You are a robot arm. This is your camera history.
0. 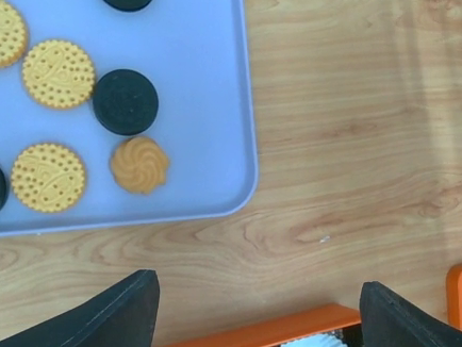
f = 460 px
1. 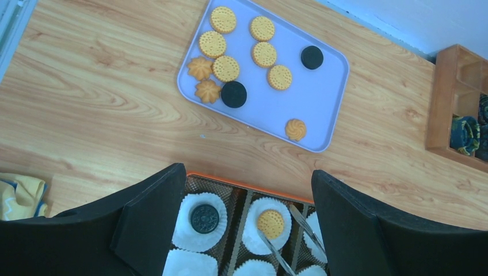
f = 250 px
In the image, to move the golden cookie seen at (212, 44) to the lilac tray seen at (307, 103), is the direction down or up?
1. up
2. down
2
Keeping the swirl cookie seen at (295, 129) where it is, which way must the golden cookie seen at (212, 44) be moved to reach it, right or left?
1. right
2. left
1
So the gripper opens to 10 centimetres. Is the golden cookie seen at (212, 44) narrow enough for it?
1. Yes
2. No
1
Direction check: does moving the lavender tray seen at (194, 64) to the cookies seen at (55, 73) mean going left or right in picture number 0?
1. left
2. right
1
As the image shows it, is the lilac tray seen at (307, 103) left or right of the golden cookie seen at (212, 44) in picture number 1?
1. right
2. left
1
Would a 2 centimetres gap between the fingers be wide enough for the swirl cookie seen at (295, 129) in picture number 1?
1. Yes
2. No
2
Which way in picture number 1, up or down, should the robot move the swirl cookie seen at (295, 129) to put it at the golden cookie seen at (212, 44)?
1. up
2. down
1
